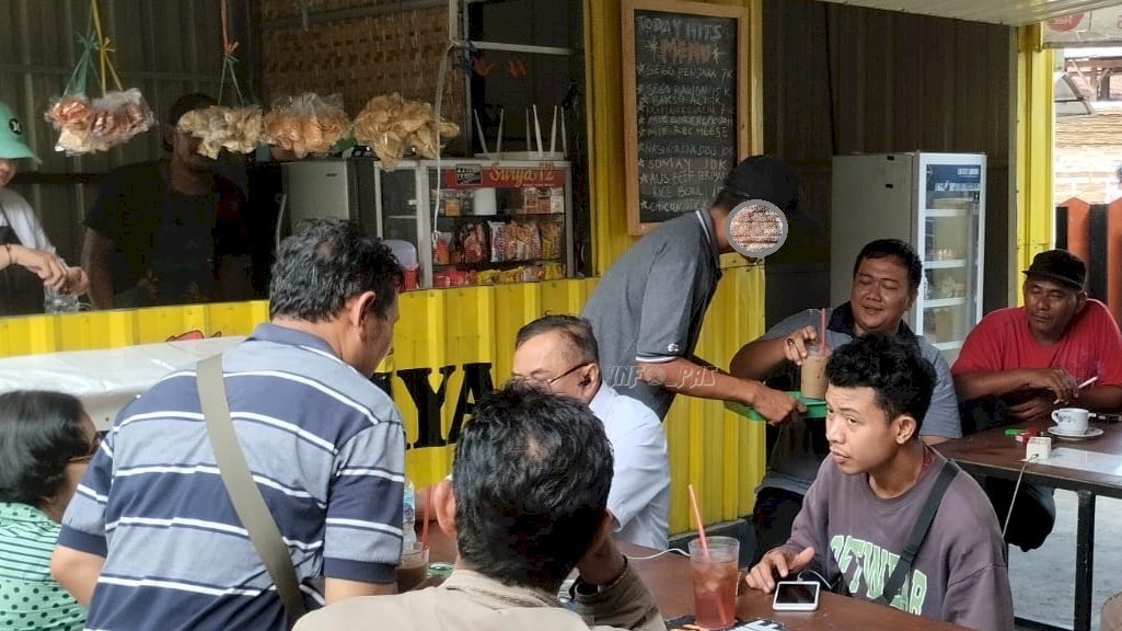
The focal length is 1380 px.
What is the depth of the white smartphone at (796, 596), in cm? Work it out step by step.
Edges: (772, 595), (820, 595)
Real size across the view: about 10.4 cm
Apparent size = 820 - 772 = 48 px
Distance = focal length * real size / apparent size = 1380 * 10.4 / 48 = 299.0 cm
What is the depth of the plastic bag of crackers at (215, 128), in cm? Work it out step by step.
Edges: (177, 128), (263, 116)
Real size across the view: about 33.8 cm
Apparent size = sqrt((263 - 177)^2 + (128 - 116)^2) = 87 px
Distance = focal length * real size / apparent size = 1380 * 33.8 / 87 = 536.1 cm
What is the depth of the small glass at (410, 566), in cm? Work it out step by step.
Edges: (412, 544), (412, 589)
Real size across the view: about 9.6 cm
Apparent size = 589 - 544 = 45 px
Distance = focal length * real size / apparent size = 1380 * 9.6 / 45 = 294.4 cm
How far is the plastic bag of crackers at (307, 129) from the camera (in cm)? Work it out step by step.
Edges: (265, 124), (350, 124)
Real size across the view: about 33.4 cm
Apparent size = 350 - 265 = 85 px
Distance = focal length * real size / apparent size = 1380 * 33.4 / 85 = 542.3 cm
